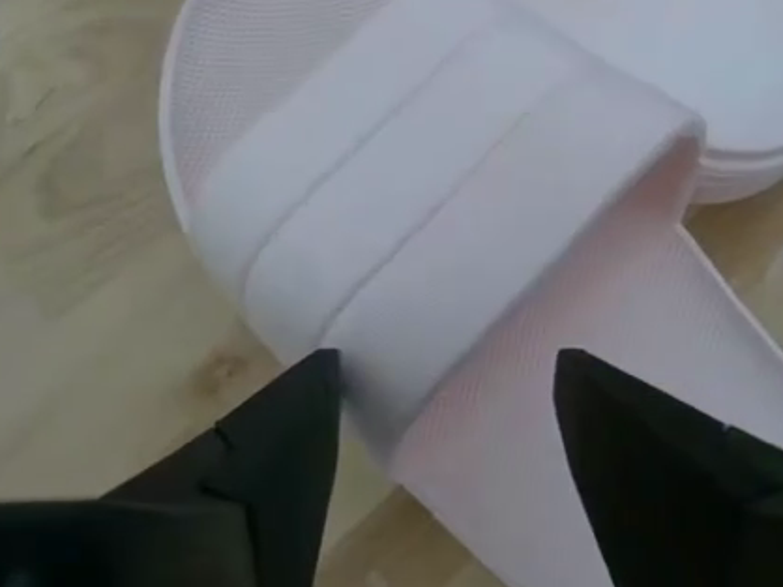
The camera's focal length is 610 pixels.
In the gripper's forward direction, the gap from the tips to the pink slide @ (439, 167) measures 0.8 inches.
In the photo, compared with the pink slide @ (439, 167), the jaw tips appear lower.
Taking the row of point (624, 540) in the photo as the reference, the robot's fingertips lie above it.
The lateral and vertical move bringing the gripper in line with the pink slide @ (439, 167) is 0.1 inches to the left and 1.4 inches up.
